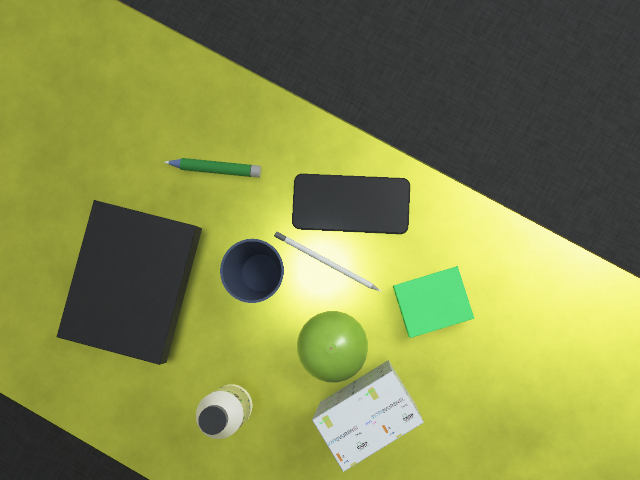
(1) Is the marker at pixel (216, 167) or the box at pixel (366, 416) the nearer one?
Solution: the box
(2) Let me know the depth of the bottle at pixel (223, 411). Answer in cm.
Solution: ~90.1 centimeters
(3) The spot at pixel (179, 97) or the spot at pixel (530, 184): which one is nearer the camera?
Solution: the spot at pixel (179, 97)
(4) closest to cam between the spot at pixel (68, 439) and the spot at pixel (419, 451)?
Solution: the spot at pixel (419, 451)
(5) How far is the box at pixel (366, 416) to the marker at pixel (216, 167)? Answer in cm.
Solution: ~36.2 centimeters
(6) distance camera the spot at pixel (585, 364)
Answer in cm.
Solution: ~100.5 centimeters
